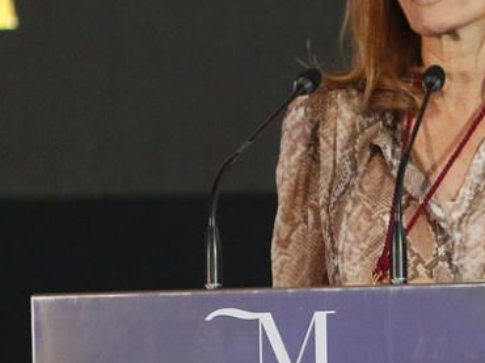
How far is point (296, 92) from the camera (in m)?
7.249
